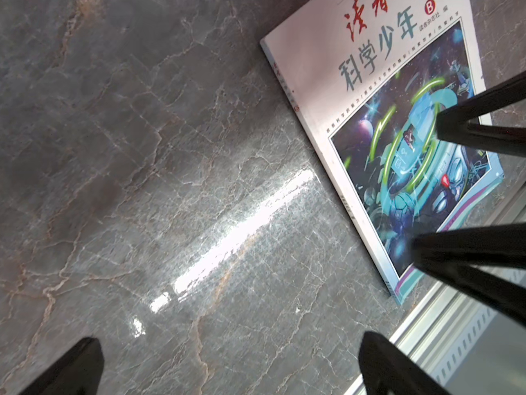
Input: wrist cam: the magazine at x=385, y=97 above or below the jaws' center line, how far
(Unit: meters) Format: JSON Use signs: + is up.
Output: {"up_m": 0.049}
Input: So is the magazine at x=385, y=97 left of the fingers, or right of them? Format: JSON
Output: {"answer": "right"}
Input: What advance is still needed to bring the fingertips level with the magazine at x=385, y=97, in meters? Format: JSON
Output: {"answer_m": 0.180}
